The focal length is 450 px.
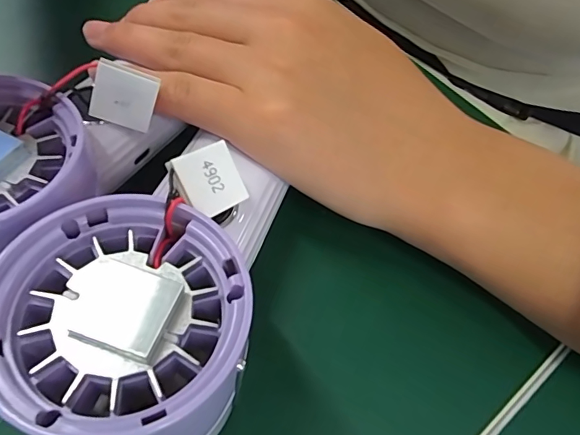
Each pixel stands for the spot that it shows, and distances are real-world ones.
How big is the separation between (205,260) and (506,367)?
121 mm

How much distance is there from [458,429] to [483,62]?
0.229 meters

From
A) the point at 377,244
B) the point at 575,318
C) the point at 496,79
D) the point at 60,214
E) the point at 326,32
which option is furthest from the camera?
the point at 496,79

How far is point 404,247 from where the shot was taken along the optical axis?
198mm

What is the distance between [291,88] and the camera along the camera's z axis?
15.4 centimetres

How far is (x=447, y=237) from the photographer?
0.516 feet

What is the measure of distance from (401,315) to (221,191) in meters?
0.094

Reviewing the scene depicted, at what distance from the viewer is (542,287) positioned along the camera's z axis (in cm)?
14.8

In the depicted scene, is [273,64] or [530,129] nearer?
[273,64]

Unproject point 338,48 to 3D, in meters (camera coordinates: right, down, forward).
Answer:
(0.018, -0.061, 0.163)

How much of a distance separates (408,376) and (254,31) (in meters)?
0.142

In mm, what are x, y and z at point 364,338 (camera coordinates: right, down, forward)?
(30, 49, 182)

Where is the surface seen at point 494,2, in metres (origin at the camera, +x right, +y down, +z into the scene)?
(0.099, -0.104, 0.219)

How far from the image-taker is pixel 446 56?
301 mm

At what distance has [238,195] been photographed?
0.471ft

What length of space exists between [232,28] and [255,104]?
0.122 feet

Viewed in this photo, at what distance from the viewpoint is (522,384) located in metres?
0.165

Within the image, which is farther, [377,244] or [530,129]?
[530,129]

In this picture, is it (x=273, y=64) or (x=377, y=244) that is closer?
(x=273, y=64)

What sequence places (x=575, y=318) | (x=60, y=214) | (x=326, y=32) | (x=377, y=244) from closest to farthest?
(x=60, y=214) < (x=575, y=318) < (x=326, y=32) < (x=377, y=244)

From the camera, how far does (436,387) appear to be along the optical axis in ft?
0.551

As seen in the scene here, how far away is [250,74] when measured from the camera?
0.521 ft

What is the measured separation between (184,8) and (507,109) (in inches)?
9.04
